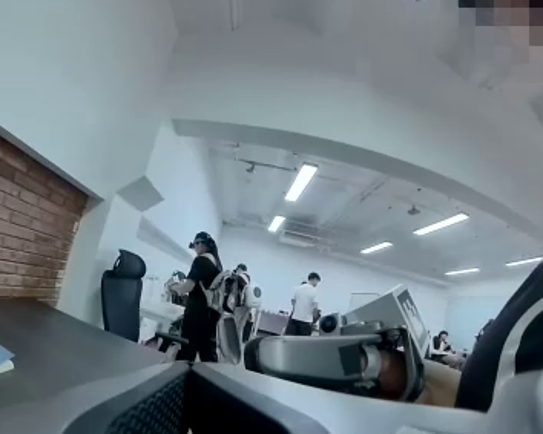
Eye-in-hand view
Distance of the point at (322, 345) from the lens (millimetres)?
Approximately 133 mm
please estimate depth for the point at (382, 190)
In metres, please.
Approximately 3.744 m
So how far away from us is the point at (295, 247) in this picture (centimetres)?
Approximately 525.9 cm
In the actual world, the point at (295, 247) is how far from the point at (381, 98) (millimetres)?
Approximately 3849 mm
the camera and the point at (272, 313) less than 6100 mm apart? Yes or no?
Yes
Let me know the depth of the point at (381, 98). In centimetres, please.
Approximately 174.7 cm
